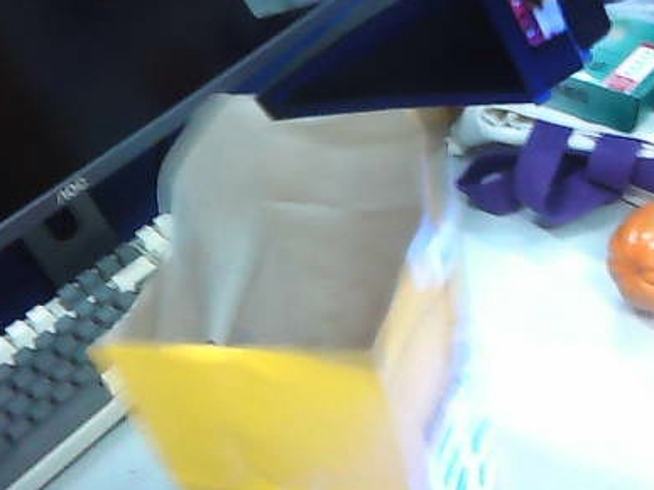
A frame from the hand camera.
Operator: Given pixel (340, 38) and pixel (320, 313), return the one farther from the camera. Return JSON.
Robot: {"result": "pixel (320, 313)"}
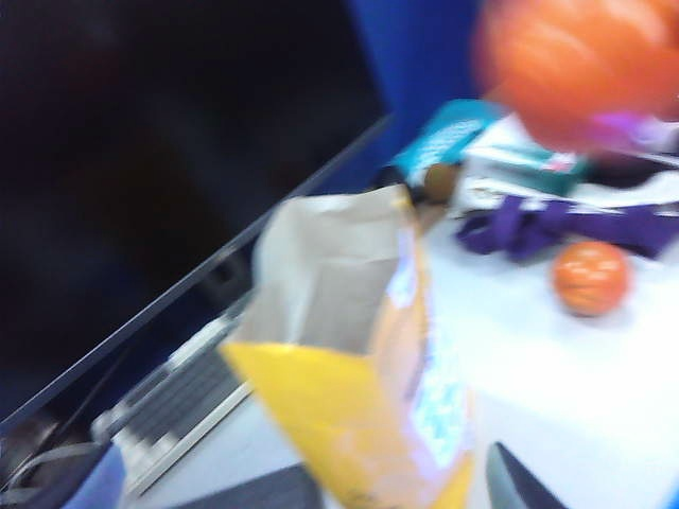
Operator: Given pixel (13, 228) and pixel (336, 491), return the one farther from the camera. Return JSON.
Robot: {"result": "pixel (13, 228)"}
